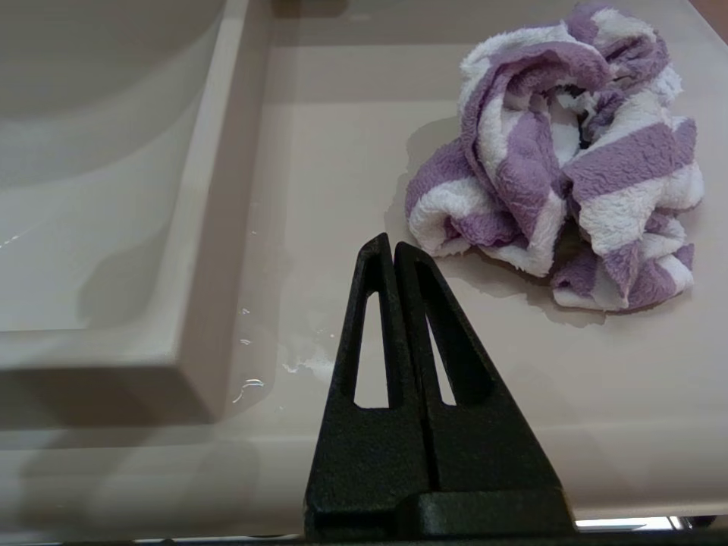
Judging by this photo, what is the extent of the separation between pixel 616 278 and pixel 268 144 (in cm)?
22.1

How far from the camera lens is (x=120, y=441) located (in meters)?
0.211

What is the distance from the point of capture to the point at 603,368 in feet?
0.735

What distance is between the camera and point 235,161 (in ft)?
0.891

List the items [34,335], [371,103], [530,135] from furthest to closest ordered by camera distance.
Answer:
[371,103]
[530,135]
[34,335]

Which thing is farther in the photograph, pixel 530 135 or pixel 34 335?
pixel 530 135

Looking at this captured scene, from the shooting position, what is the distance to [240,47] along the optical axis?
0.979 feet

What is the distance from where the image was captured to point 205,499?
0.200 m

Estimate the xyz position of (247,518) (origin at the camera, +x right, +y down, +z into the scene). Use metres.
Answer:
(-0.048, 0.101, 0.200)

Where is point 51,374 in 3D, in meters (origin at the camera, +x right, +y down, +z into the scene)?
(-0.115, 0.037, 0.177)

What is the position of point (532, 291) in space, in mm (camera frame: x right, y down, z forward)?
(86, 9, 250)

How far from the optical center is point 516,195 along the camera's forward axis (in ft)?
0.719

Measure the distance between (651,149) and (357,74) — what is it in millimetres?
215

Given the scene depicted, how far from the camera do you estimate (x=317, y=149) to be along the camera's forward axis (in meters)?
0.318

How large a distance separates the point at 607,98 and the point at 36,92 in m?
0.430

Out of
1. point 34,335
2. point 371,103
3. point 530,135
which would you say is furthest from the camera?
point 371,103

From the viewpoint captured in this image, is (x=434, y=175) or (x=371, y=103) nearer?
(x=434, y=175)

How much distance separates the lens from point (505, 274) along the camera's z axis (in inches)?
10.14

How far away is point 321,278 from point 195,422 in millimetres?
94

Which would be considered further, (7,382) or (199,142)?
(199,142)

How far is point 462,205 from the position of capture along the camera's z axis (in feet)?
0.784

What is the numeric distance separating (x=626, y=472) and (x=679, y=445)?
0.027 metres

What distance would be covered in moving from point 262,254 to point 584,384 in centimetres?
17.5
